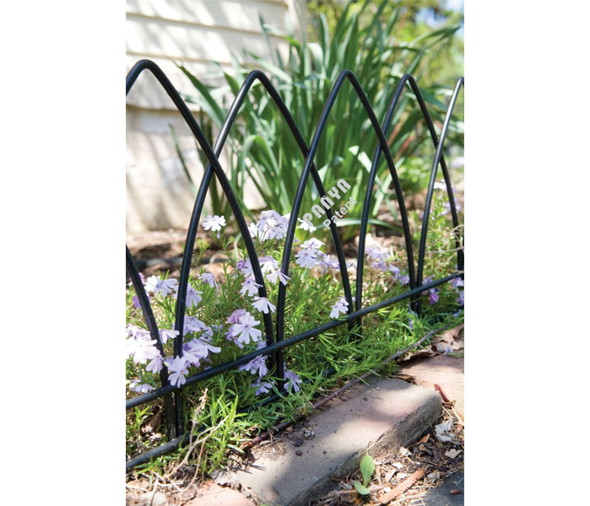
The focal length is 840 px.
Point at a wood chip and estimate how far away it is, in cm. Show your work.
Position in the image: (402, 487)
Opposite edges: (381, 503), (423, 471)
Apparent span = √((423 - 381)² + (503 - 471)²) = 53 px
Real span ≈ 4.7 cm
Distance from the camera = focal length · real span / apparent span = 840 · 4.7 / 53 = 74.5 cm
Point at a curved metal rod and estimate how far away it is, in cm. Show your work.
Position in the image: (196, 212)
Opposite edges: (153, 62), (183, 429)
Apparent span = √((183 - 153)² + (429 - 62)²) = 368 px
Real span ≈ 31.9 cm
Distance from the camera = focal length · real span / apparent span = 840 · 31.9 / 368 = 72.8 cm
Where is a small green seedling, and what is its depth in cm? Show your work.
Position in the image: (366, 475)
Opposite edges: (360, 494), (370, 455)
Apparent span = √((370 - 360)² + (494 - 455)²) = 40 px
Real span ≈ 3.5 cm
Distance from the camera = focal length · real span / apparent span = 840 · 3.5 / 40 = 73.5 cm
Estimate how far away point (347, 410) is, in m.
0.807
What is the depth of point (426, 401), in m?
0.822
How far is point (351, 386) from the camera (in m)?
0.853
